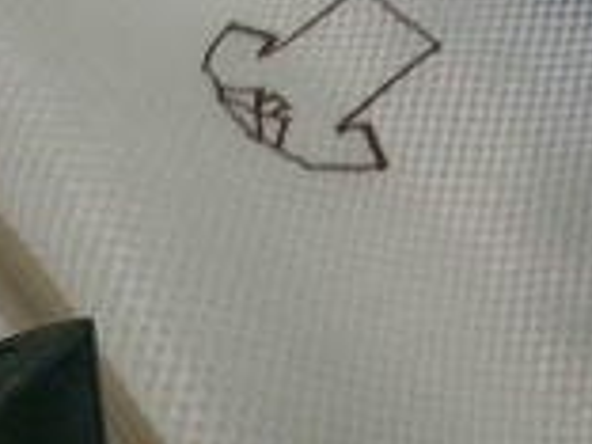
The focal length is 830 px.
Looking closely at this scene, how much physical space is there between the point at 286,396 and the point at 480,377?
4.6cm

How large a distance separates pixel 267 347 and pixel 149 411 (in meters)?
0.03

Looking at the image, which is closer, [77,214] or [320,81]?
[77,214]

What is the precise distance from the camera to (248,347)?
0.18 metres

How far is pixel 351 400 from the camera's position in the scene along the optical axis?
18.1cm

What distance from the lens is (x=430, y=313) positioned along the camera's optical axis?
196 millimetres

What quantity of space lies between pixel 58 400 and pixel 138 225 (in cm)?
11.5

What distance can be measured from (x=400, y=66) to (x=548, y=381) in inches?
3.73

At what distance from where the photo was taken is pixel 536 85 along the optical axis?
8.85 inches

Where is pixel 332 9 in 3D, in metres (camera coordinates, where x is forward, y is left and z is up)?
(0.241, -0.011, 0.060)

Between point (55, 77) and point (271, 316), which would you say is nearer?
point (271, 316)

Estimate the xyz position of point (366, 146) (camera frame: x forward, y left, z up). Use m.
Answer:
(0.219, -0.019, 0.020)

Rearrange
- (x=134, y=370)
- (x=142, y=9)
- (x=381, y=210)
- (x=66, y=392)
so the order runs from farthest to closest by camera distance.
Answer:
1. (x=142, y=9)
2. (x=381, y=210)
3. (x=134, y=370)
4. (x=66, y=392)

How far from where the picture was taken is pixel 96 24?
0.23 metres

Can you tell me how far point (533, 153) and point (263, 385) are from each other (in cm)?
9.7

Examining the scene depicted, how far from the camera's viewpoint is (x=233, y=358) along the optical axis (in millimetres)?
181

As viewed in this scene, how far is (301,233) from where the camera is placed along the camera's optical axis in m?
0.20

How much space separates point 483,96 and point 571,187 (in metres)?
0.04

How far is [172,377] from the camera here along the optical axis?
0.18m

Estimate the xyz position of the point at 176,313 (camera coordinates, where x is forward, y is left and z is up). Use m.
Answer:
(0.186, 0.026, -0.020)

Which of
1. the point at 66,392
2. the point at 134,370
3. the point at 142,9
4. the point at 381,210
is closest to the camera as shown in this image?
the point at 66,392

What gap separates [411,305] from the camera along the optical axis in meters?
0.20

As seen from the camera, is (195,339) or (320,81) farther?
(320,81)
